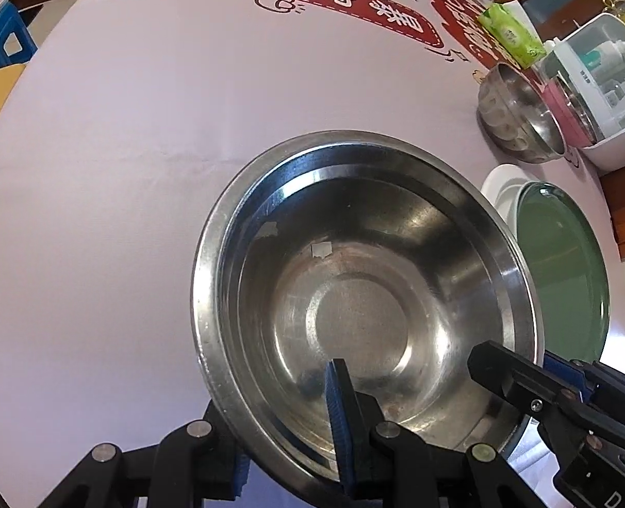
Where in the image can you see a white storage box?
(622, 90)

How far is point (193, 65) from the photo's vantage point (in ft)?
0.577

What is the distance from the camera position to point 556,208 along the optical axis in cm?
22.3

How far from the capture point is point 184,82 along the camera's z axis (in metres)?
0.170

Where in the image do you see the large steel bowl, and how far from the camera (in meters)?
(362, 301), 0.153 meters

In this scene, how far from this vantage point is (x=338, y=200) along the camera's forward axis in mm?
145

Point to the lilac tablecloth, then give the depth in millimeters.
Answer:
[127, 209], 138 millimeters

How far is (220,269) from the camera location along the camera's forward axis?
0.090 m

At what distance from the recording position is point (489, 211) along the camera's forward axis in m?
0.142

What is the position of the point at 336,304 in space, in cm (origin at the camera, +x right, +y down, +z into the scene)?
(1.1, 2.4, 14.9)

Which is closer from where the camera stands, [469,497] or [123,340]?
[469,497]

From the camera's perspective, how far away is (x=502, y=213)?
0.660ft

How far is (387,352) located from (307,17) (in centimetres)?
28.1

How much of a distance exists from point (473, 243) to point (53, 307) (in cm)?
21.2

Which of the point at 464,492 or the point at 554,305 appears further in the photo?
the point at 554,305

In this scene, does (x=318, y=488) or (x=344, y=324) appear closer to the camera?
(x=318, y=488)

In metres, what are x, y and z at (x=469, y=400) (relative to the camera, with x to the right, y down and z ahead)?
(0.076, 0.067, 0.126)

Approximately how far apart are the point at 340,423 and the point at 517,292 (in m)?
0.111

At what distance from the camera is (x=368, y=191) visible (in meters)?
0.148

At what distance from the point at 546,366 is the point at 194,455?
0.491 ft
